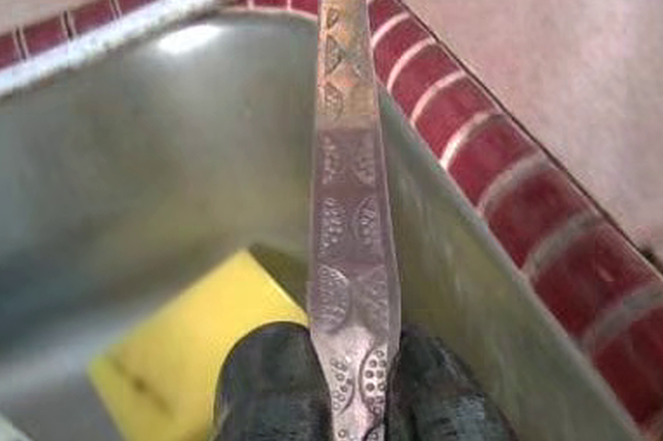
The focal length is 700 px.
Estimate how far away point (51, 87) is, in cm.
25.1
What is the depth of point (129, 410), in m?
0.29
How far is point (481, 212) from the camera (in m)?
0.14
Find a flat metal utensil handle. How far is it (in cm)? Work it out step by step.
Pixel: (344, 188)
Opposite edges: (311, 263), (396, 263)
Span in pixels = 396 - 311 = 85 px
Real span: about 1.2 cm
Distance = focal length * real span / span in pixels = 700 * 1.2 / 85 = 9.9 cm
